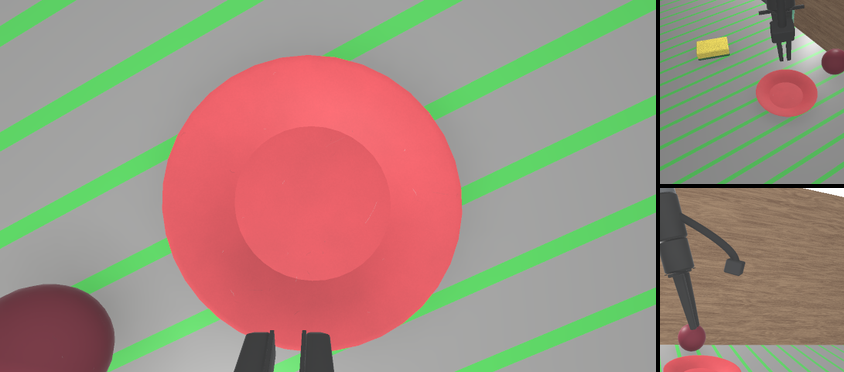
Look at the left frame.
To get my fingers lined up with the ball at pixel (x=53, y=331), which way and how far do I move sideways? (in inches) left: 4 inches
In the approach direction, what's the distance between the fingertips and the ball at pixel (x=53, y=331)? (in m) 0.05 meters
